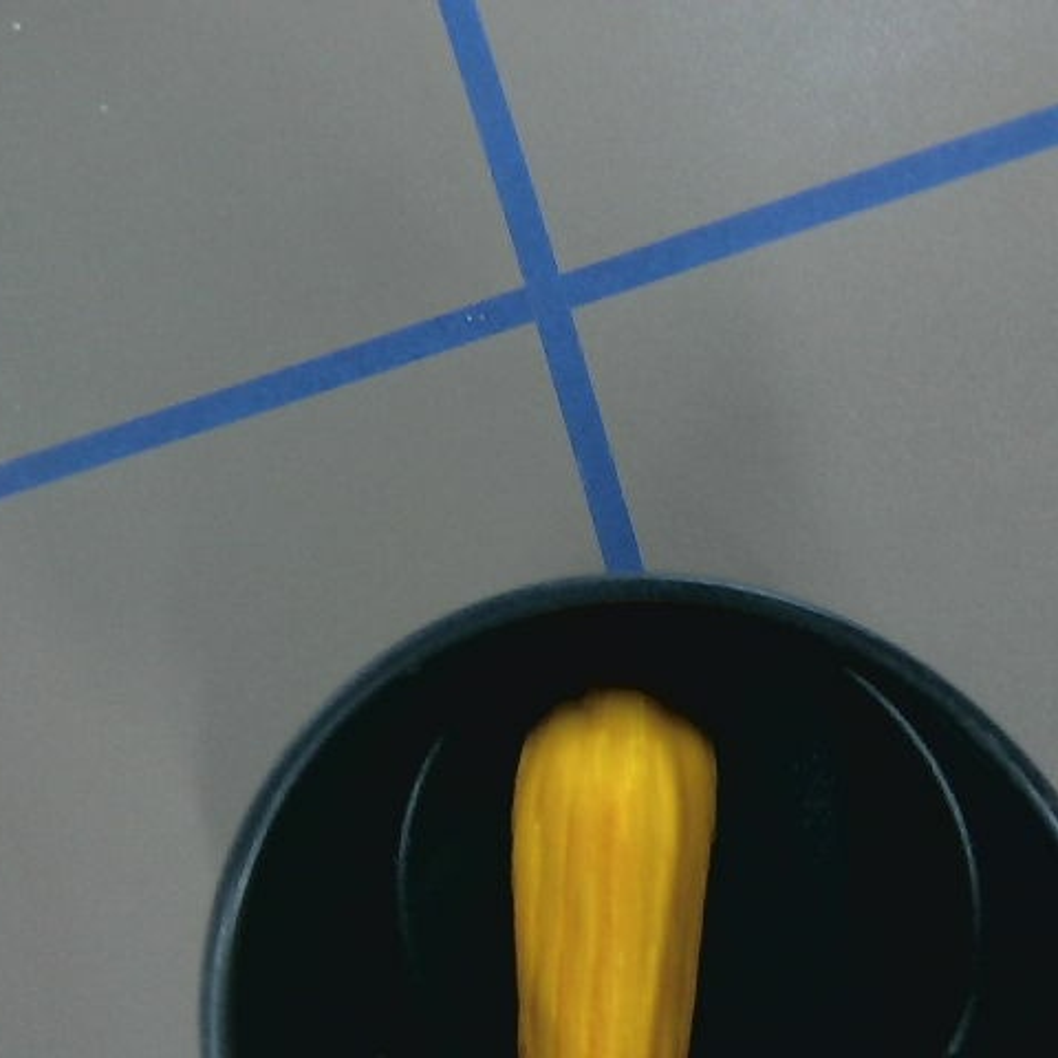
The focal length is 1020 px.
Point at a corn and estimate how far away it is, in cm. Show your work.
Position in the image: (618, 776)
Endpoints: (514, 871), (705, 878)
Apparent size = √((705 − 514)² + (878 − 871)²) = 191 px
Physical size ≈ 4.1 cm
Depth = focal length × physical size / apparent size = 1020 × 4.1 / 191 = 21.9 cm
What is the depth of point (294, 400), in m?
0.306
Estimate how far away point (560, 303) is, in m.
0.293
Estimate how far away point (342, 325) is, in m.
0.304
